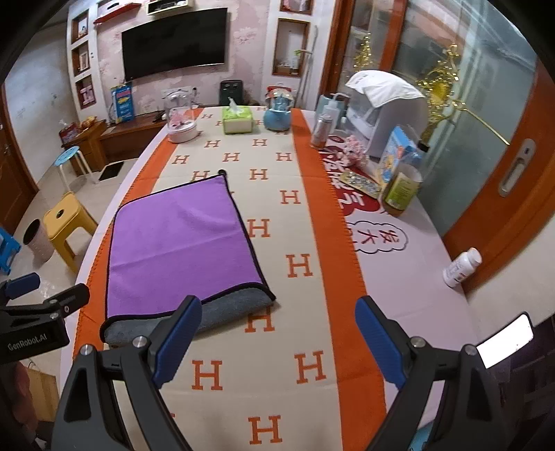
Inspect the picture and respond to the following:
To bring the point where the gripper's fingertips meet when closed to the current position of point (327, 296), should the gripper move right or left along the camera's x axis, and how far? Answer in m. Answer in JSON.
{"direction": "right", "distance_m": 0.079}

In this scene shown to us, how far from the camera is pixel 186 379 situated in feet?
0.757

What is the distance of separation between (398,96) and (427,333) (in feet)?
1.953

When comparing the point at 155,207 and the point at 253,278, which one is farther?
the point at 155,207

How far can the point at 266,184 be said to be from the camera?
49.0 cm

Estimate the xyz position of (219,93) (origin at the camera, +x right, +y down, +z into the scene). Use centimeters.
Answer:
(-54.1, -132.7, 156.1)

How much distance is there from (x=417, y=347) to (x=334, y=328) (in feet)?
0.833

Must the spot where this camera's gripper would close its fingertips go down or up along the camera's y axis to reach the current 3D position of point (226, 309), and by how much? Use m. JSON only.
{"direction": "down", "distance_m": 0.065}

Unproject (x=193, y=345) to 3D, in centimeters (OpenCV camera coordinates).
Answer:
(-12.4, 15.6, 26.3)

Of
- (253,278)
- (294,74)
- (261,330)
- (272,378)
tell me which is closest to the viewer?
(272,378)

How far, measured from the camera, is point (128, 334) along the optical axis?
0.233 m

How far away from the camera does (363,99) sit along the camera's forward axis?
569 millimetres

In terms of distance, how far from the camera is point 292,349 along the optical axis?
0.278 metres

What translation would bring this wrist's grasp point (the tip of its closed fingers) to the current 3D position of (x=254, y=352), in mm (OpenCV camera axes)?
(-36, 126, 140)

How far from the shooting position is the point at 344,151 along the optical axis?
0.569 metres

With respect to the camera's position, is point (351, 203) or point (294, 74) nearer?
point (351, 203)

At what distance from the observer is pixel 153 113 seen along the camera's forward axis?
170.2 cm

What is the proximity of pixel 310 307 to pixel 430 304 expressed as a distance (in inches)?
10.33

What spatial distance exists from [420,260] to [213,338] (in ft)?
1.471

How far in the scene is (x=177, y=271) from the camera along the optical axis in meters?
0.328

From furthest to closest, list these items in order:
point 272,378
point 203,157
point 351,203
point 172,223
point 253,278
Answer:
point 203,157
point 351,203
point 172,223
point 253,278
point 272,378

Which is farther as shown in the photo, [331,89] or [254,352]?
[331,89]

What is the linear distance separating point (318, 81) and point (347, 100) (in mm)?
1232

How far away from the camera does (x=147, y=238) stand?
35.9cm

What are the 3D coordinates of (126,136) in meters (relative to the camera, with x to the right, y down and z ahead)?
(-1.521, -1.018, 1.532)

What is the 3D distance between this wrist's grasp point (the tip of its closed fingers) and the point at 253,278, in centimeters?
21.4

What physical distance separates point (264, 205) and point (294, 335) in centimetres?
26.8
